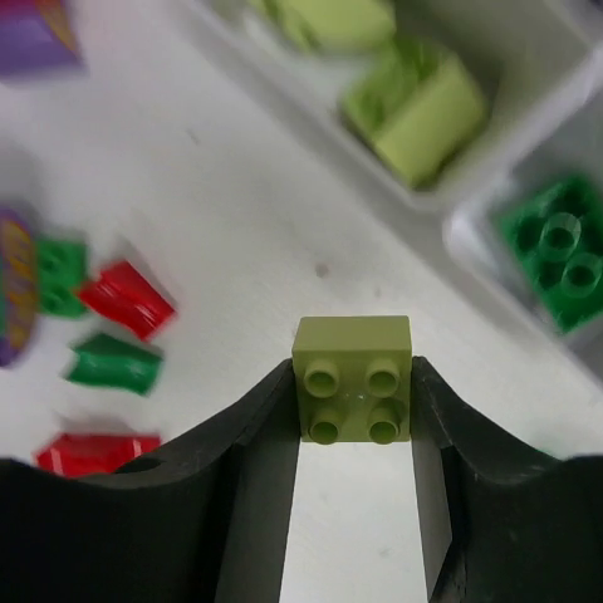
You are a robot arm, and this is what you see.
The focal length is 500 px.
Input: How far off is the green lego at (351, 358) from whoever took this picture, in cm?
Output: 12.9 centimeters
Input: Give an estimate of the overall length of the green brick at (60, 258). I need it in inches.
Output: 1.2 inches
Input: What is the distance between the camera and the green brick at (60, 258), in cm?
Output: 19.7 centimeters
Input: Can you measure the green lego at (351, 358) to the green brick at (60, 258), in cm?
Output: 14.1 centimeters
